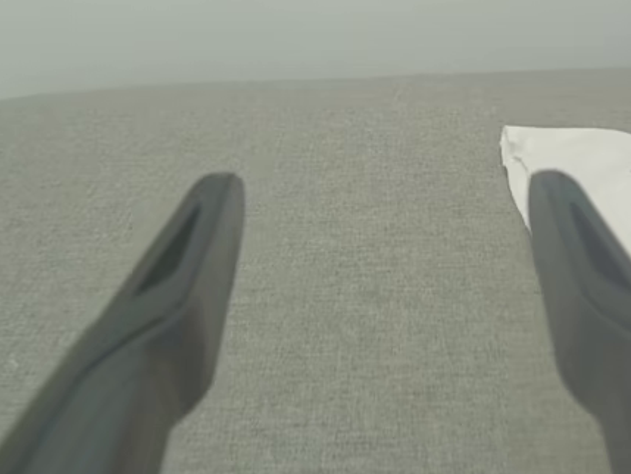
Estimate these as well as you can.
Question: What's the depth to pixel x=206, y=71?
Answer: 0.66 m

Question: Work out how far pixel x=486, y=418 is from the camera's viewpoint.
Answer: 0.24 m

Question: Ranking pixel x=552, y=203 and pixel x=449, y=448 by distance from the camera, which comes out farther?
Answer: pixel x=449, y=448

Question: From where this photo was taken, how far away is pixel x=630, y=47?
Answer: 0.59 m

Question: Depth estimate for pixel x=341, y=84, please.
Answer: 0.46 m

